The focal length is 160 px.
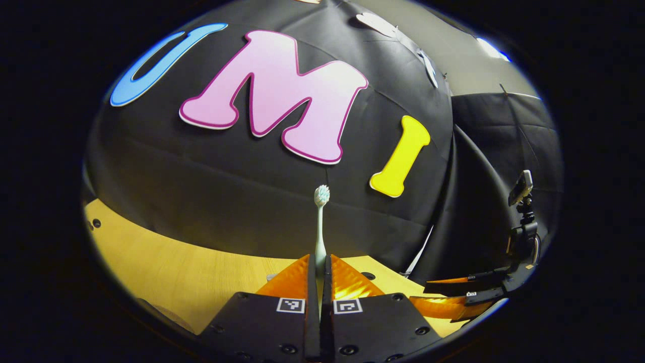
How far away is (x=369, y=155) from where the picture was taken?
41.9 centimetres

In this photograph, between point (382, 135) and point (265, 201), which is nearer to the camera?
point (265, 201)

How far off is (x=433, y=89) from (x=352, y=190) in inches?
26.95

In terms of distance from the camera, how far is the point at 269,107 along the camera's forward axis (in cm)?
27.4

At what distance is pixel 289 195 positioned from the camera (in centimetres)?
36.4

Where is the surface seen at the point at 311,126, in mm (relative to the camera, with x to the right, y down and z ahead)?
(-23, -144, 327)

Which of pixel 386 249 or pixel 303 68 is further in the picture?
pixel 386 249

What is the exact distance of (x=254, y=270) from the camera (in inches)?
13.81

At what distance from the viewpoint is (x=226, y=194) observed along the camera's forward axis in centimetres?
30.2

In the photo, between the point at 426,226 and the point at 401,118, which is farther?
the point at 426,226

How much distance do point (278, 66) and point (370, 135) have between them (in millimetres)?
302

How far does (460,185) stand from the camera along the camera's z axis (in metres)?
0.604

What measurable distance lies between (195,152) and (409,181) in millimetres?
630

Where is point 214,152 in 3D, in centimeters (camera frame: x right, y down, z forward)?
(-21.0, -7.3, 26.0)

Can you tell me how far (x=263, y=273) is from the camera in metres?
0.353

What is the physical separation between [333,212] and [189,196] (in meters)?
0.363

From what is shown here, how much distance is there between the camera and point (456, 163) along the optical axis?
633 millimetres
